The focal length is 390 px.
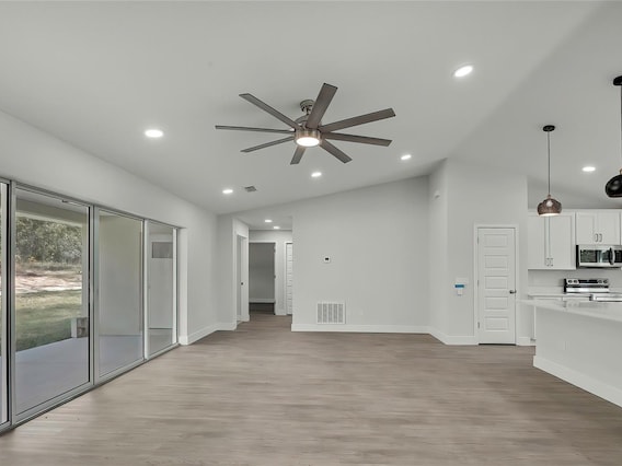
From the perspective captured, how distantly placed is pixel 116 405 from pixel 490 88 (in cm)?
494

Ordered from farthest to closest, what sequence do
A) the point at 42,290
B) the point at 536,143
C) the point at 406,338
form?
1. the point at 406,338
2. the point at 536,143
3. the point at 42,290

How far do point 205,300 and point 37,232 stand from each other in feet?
12.1

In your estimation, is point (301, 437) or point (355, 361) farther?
point (355, 361)

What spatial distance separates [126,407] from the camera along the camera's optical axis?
12.4ft

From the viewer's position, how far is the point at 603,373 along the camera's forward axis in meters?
4.16

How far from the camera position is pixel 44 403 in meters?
3.71

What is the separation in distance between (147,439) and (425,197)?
6.63 meters

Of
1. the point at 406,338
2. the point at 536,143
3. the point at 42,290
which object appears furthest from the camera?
the point at 406,338

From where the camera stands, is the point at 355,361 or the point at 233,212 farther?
the point at 233,212

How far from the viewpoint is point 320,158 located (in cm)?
557

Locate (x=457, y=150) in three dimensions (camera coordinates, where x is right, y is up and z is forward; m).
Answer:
(2.39, 1.35, 6.45)

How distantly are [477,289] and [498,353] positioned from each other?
113 cm

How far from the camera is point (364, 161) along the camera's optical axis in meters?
6.19

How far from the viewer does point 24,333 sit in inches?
217

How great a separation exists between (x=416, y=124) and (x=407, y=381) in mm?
3115

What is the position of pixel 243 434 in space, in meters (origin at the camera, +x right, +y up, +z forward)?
(-0.55, -1.64, 3.20)

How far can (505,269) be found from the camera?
6.84m

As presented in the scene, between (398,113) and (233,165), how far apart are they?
7.26 feet

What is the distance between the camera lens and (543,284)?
735 centimetres

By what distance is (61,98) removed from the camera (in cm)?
291

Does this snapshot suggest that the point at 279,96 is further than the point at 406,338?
No

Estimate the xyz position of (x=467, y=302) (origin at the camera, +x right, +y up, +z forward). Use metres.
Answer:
(2.70, -1.20, 6.83)
